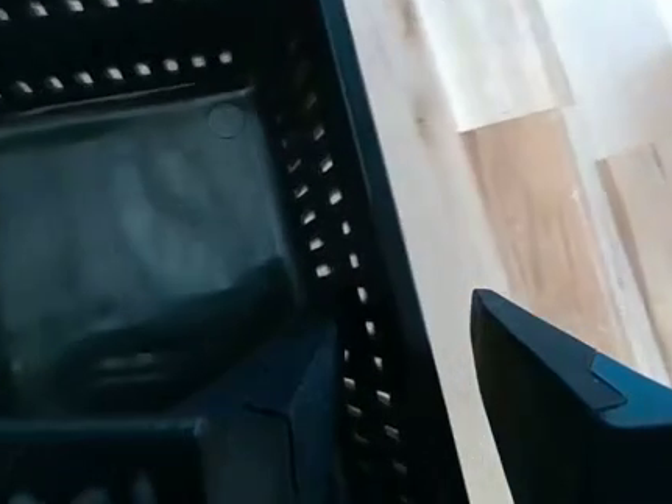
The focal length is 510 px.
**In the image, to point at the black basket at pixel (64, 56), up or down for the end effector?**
Up

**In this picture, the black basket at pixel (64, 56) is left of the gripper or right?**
Left

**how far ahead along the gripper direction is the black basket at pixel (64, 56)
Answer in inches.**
1.8 in

